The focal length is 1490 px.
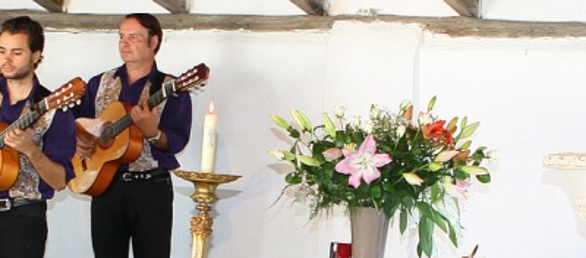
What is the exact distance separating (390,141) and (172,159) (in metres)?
1.74

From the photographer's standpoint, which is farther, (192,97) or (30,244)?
(192,97)

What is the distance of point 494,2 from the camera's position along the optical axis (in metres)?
5.87

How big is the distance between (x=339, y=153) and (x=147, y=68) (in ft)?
5.80

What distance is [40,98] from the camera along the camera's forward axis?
16.1 feet

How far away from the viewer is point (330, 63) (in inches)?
240

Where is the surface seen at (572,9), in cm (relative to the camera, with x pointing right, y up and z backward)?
(106, 46, -568)

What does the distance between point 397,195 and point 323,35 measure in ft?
7.19

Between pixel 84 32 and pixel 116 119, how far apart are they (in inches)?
53.2

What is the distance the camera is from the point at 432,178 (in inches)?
161

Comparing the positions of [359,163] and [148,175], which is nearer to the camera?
[359,163]

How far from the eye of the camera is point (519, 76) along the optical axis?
5.76m

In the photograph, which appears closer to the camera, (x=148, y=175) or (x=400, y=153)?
(x=400, y=153)

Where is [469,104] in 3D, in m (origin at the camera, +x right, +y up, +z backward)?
(0.70, 0.10, -5.86)

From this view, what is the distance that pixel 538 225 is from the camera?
570cm

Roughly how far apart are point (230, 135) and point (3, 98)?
163 centimetres

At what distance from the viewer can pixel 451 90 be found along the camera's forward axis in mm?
5915

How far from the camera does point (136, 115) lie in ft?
17.7

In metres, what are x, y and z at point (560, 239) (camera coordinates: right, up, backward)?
(1.01, -0.42, -5.63)

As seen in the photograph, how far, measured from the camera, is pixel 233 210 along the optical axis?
638cm

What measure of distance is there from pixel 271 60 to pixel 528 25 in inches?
45.8

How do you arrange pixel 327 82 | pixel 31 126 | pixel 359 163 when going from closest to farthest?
pixel 359 163, pixel 31 126, pixel 327 82

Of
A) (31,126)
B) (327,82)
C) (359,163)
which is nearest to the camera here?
(359,163)
